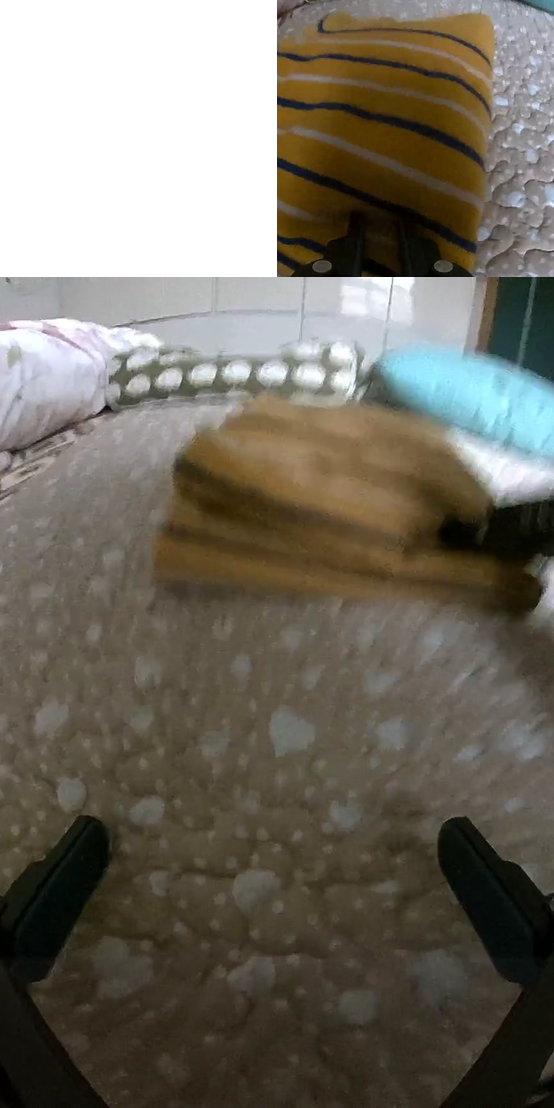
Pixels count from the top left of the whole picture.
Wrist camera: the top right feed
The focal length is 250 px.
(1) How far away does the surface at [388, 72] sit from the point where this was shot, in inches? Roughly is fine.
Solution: The surface at [388, 72] sits about 6 inches away.
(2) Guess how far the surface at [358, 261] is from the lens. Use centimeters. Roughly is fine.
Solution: That's 8 centimeters.
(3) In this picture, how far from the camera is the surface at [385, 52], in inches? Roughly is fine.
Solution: Maybe 6 inches.
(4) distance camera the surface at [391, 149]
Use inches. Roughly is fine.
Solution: The camera is 5 inches from the surface at [391, 149].
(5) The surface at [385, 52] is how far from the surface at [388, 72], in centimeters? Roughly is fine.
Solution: Somewhere around 2 centimeters.
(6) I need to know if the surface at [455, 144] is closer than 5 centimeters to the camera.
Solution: no
